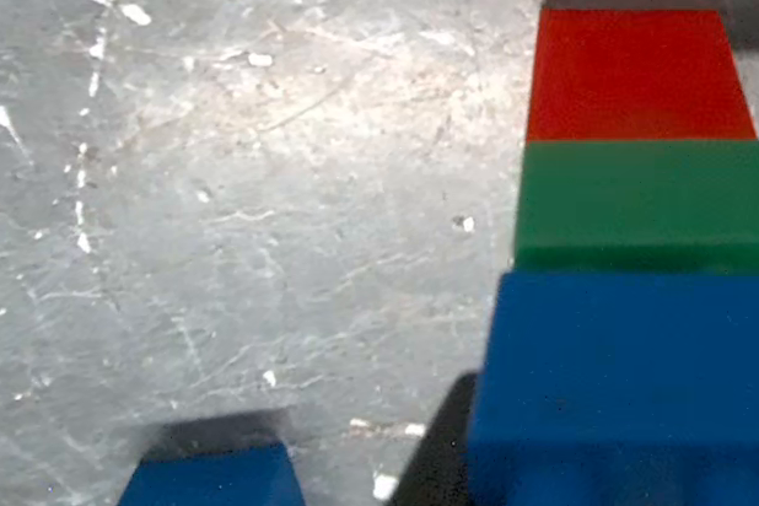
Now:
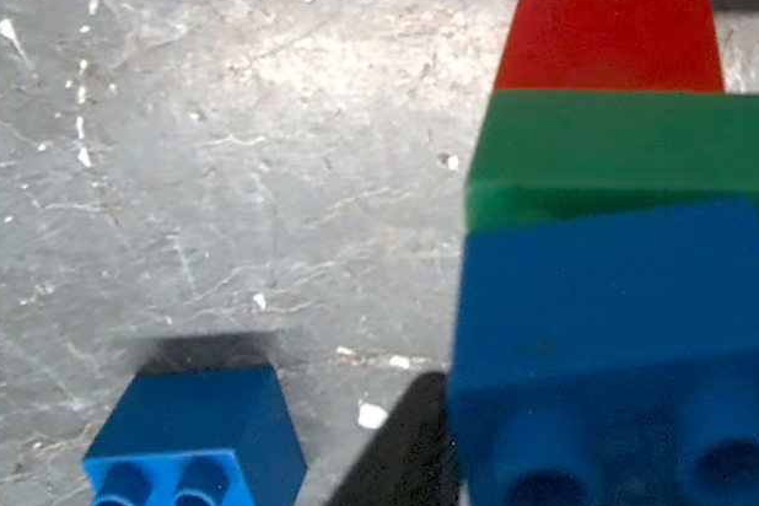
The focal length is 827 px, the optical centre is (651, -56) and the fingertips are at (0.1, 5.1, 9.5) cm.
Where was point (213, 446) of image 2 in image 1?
out of view
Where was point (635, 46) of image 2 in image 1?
[661, 96]
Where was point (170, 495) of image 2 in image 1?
out of view
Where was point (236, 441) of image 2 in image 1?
out of view
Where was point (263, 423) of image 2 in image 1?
[276, 504]
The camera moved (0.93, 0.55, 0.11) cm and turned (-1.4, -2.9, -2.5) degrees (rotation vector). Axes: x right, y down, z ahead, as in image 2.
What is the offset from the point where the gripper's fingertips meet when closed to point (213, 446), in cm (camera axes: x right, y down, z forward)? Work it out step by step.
In image 1: out of view, so can't triangulate
Estimated depth ≈ 16.4 cm
Right of the camera ≈ -8.7 cm
Down from the camera ≈ 9.3 cm
From the fingertips = (right, down, depth) - fingertips = (-8.7, 9.3, 16.4) - (0.1, 5.1, 9.5) = (-8.8, 4.2, 6.9) cm
If I closed now, would that point be between the fingertips? no
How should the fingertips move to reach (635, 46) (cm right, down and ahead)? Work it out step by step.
In image 1: (661, 96)
Lens distortion: small
Without the rotation = (661, 96) rotated by (1.4, 2.9, 2.5) degrees = (697, 77)
Disparity in x = 697 - 635 = 62 px
Pixels from centre = 697 - 651 = 46 px
Depth = (focal length × move right - pixels from centre × move ahead) / disparity = (827 × 0.93 - 46 × 0.11) / 62 = (769.11 - 5.06) / 62 = 764.05 / 62 = 12.3 cm
Right of the camera = (x - centre x) × depth / focal length = (635 - 651) × 12.3 / 827 = -0.2 cm
Down from the camera = (y - centre y) × depth / focal length = (46 - (-56)) × 12.3 / 827 = 1.5 cm
From the fingertips = (right, down, depth) - fingertips = (-0.2, 1.5, 12.3) - (0.1, 5.1, 9.5) = (-0.3, -3.6, 2.8) cm
If I closed now, would that point be between the fingertips? no
